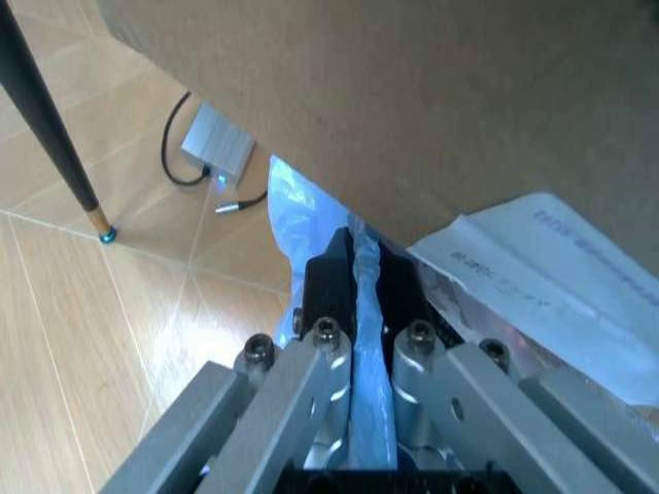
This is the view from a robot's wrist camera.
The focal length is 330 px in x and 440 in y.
what is distance of the surface at x=208, y=183 to the camera
In centimeters, please. Leave out the unit.

78.0

depth of the surface at x=97, y=190
In centimeters, please. Leave out the unit.

74.7

please estimate depth for the surface at x=79, y=227
In centimeters, please. Leave out the unit.

71.9

Depth reading at the surface at x=125, y=196? In centimeters, please. Leave out the unit.

75.0

